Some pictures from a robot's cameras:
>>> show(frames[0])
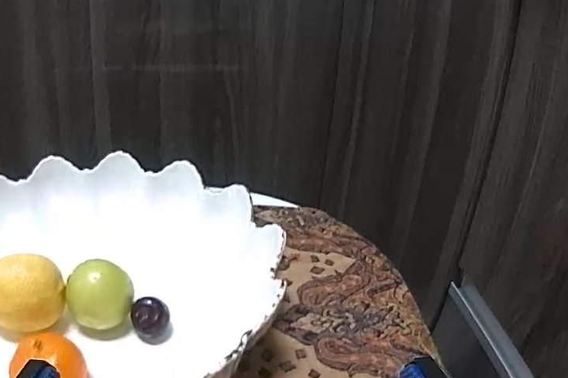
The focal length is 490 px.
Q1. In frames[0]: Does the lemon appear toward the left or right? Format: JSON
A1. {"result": "left"}

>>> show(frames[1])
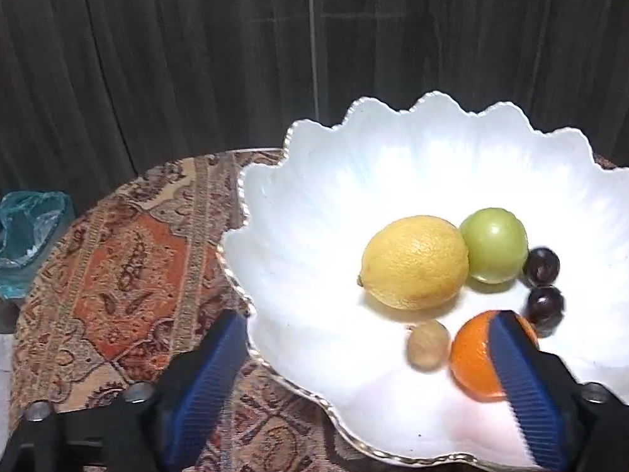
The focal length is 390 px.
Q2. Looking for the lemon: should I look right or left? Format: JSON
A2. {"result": "right"}

